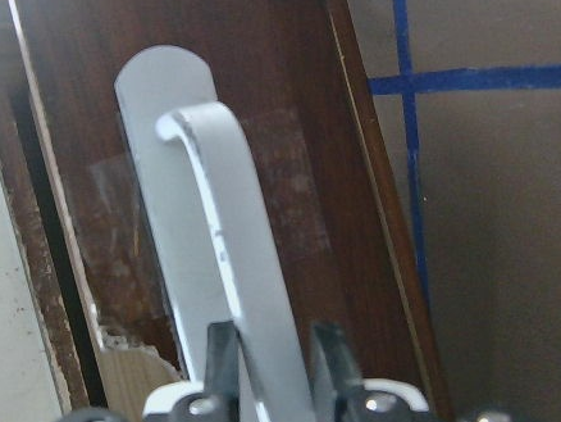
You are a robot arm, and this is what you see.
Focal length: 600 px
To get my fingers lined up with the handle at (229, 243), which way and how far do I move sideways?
0.5 in left
